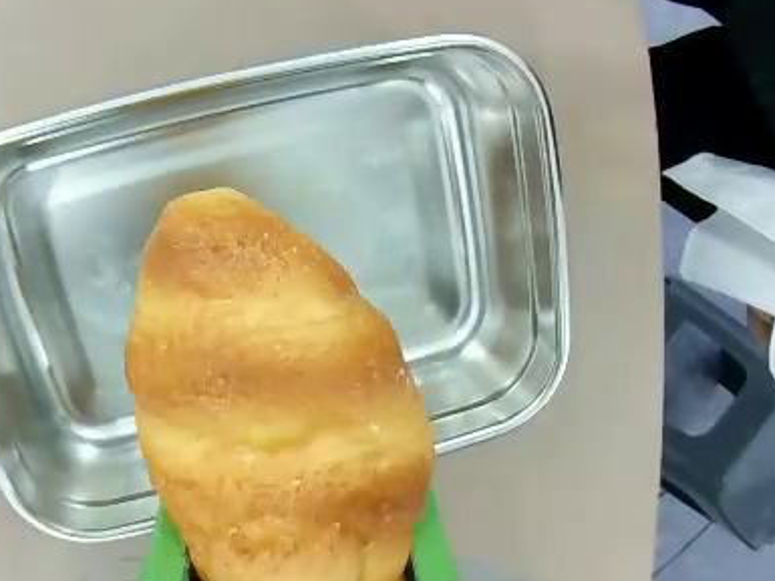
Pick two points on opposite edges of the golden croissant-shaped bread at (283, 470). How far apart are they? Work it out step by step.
Physical size ≈ 4.6 cm
Edges: (163, 500), (431, 435)
Size in the image = sqrt((431 - 163)^2 + (500 - 435)^2) = 276 px
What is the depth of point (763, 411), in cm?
96.5
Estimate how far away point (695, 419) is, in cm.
138.3
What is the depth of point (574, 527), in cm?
32.2
